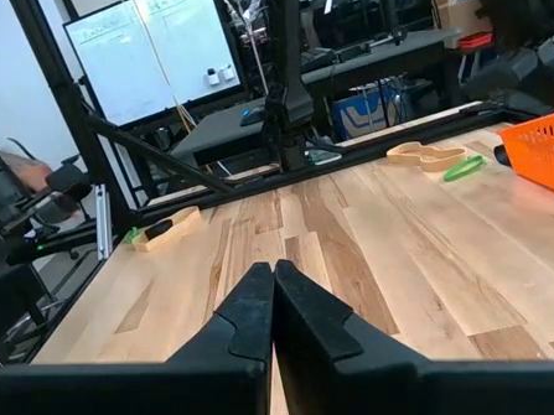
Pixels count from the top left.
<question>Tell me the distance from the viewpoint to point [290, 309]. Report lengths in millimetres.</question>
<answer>81</answer>
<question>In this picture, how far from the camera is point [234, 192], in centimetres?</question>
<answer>76.7</answer>
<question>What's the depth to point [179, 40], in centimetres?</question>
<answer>312.5</answer>
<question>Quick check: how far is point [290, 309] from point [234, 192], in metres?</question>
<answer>0.693</answer>
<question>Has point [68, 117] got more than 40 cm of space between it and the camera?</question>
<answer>yes</answer>
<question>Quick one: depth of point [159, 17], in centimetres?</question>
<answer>307.0</answer>
